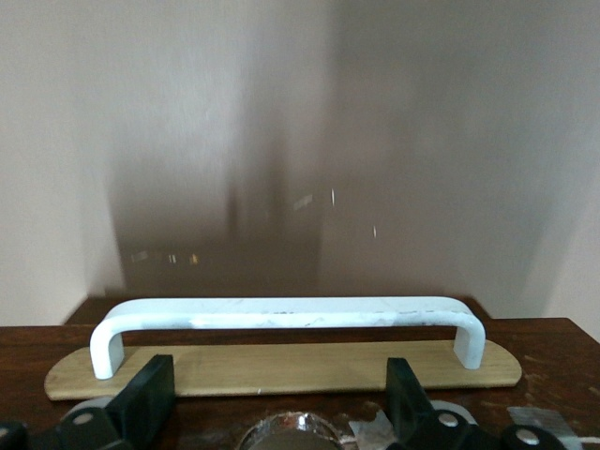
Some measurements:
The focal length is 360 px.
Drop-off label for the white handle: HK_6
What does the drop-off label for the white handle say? The drop-off label says HK_6.
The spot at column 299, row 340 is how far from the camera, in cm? 21.1
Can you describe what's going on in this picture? A white bar-shaped handle stands on a beige plate with rounded ends, resting on a dark brown wooden surface. Behind it is a greyish, slightly shiny surface with soft, dark reflections. Black gripper parts reach in along the bottom edge.
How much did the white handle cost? I can't tell its price from a photo.
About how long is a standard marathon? About 42.2 kilometres
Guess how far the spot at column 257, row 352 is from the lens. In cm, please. 19.7
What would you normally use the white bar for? It looks like a handle, which is normally gripped by hand to pull or lift something.
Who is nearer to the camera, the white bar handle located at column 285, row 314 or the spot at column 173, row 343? white bar handle located at column 285, row 314
